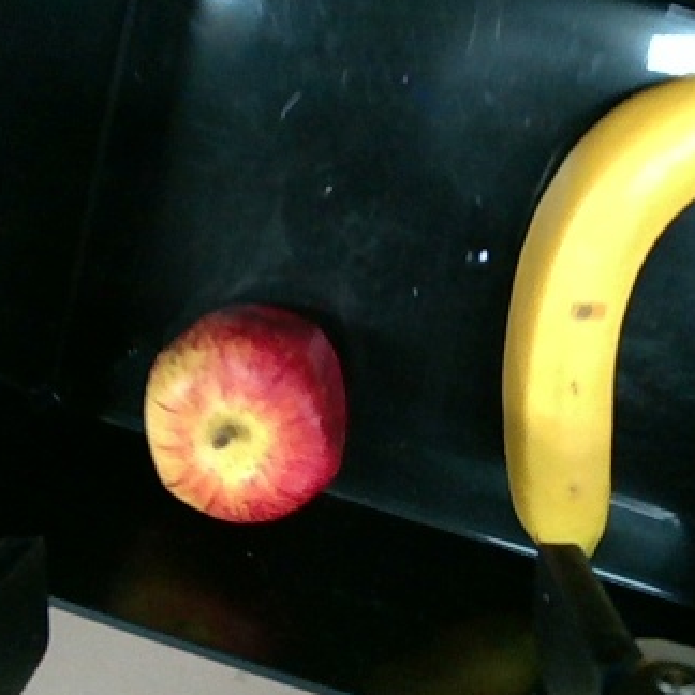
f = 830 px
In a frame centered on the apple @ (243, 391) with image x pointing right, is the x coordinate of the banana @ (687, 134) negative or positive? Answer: positive
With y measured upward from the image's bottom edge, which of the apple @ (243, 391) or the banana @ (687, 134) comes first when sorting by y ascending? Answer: the apple
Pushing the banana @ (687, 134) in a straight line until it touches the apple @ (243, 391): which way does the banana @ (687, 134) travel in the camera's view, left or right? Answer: left
